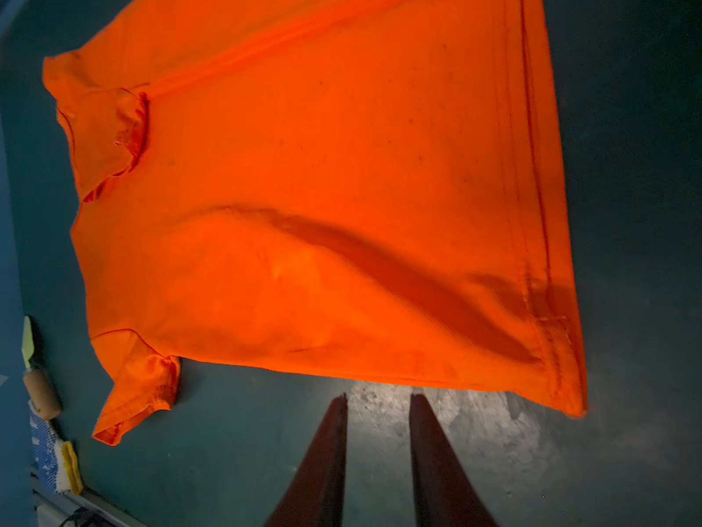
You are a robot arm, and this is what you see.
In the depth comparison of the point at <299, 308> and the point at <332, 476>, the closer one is the point at <332, 476>.
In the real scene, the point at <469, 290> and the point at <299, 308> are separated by 13 cm, point to point.
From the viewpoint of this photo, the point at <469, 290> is 17 cm away.
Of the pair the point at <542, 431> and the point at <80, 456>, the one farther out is the point at <80, 456>.
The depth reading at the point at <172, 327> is 32 cm.
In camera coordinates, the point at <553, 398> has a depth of 13 cm.
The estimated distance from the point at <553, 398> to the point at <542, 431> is 4 cm.
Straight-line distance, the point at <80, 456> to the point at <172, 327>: 35 cm.
